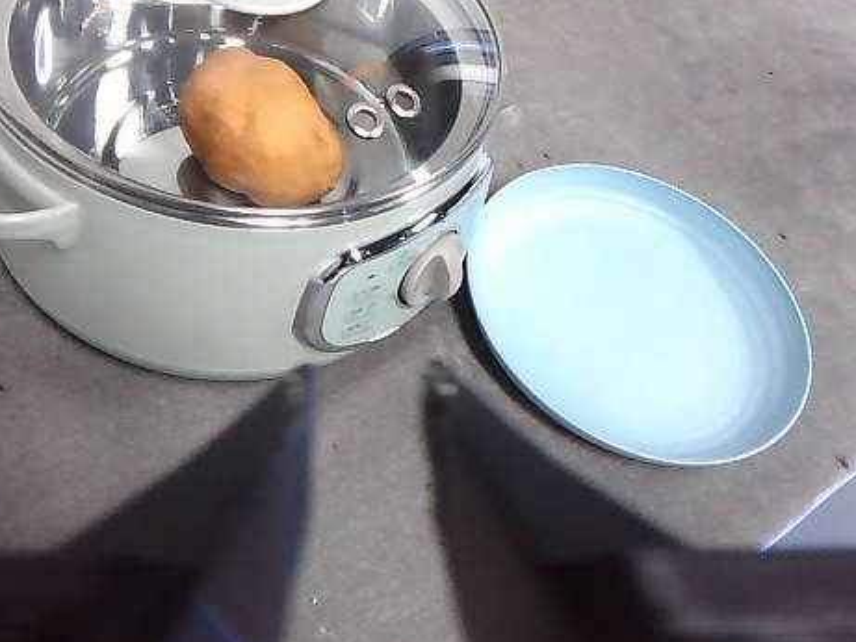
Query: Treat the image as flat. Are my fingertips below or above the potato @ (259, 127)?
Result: below
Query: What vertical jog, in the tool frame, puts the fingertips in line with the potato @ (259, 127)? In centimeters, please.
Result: 2.4 cm down
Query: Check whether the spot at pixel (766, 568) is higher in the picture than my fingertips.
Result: no
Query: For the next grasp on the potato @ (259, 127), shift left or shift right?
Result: left
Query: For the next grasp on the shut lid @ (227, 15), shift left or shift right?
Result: left
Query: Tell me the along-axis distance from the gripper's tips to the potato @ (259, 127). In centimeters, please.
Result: approx. 26.6 cm
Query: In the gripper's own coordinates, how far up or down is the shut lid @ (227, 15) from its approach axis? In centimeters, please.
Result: 2.8 cm up
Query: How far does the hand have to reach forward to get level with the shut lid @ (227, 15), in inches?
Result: approx. 9.9 in
